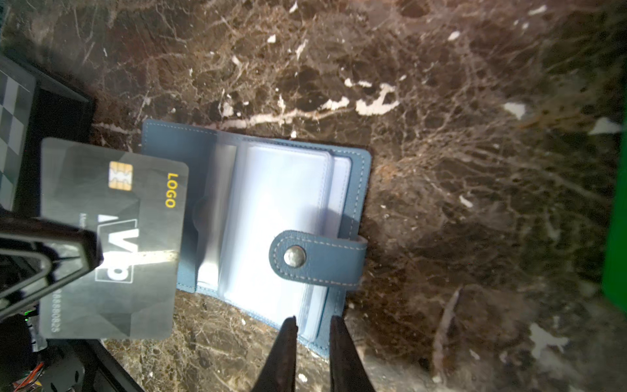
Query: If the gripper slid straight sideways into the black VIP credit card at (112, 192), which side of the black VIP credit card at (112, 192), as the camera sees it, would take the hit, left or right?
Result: right
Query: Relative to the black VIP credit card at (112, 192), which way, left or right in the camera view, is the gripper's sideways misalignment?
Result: right
